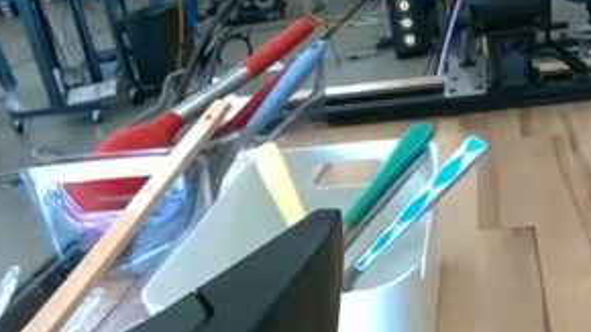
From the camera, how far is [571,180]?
1.441 ft

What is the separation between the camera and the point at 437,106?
2.132 ft

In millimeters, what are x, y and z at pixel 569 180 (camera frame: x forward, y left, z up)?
(440, -192, -11)

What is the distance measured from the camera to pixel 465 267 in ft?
1.249

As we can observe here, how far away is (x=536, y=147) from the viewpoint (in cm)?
49.6

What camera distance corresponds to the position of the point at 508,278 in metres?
0.364

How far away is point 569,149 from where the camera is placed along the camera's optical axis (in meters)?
0.480

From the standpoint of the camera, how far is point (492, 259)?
381 mm

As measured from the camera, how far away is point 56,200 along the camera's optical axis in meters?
0.568

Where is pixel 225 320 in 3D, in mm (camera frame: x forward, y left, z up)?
(71, 7, -16)

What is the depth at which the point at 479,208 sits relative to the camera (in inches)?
17.14
